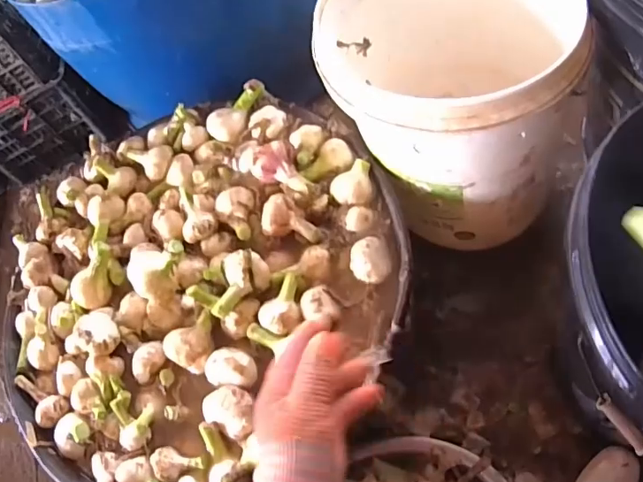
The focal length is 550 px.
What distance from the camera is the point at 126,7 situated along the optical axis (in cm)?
73.3

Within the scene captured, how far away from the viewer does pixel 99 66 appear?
2.806 feet

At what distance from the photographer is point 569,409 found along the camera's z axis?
0.674 m

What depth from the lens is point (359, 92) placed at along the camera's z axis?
0.553 m

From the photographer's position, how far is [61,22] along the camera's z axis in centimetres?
73.8

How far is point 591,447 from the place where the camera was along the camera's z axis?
64.3cm

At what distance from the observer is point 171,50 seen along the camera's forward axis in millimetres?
891

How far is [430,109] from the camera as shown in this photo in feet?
1.675

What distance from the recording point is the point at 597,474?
58.0cm
